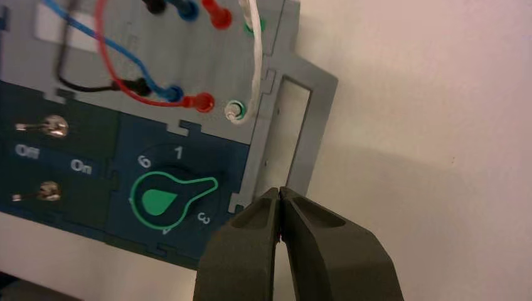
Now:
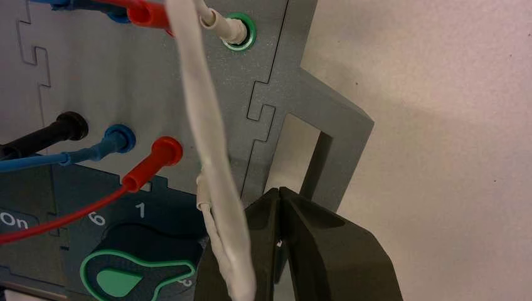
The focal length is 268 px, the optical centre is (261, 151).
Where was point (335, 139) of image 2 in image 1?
[315, 92]
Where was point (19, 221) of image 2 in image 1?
[85, 167]
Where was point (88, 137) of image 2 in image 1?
[151, 95]
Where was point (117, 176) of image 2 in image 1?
[166, 124]
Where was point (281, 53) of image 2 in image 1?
[279, 37]
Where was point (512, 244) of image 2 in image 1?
[479, 218]
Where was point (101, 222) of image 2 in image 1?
[147, 164]
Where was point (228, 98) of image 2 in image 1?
[246, 65]
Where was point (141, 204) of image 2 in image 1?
[179, 147]
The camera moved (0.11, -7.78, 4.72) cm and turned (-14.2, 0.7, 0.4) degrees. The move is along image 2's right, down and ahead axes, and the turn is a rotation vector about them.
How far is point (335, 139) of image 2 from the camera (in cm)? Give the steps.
Same point in image 1: (315, 92)
Lens distortion: small
Corrected for the turn = (315, 92) rotated by (14.2, -0.7, -0.4) degrees = (316, 17)
Disparity in y = 17 - 139 = -122 px
Pixels from centre = 17 - 151 = -134 px
Depth = (focal length * move down - pixels from centre * move ahead) / disparity = (268 * (-7.78) - (-134) * 4.72) / (-122) = (-2085.04 - (-632.48)) / (-122) = -1452.56 / (-122) = 11.9 cm
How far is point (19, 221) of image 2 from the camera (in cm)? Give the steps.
Same point in image 1: (85, 167)
Lens distortion: small
Corrected for the turn = (85, 167) rotated by (14.2, -0.7, -0.4) degrees = (77, 101)
Disparity in y = 101 - 221 = -120 px
Pixels from centre = 101 - 151 = -50 px
Depth = (focal length * move down - pixels from centre * move ahead) / disparity = (268 * (-7.78) - (-50) * 4.72) / (-120) = (-2085.04 - (-236)) / (-120) = -1849.04 / (-120) = 15.4 cm
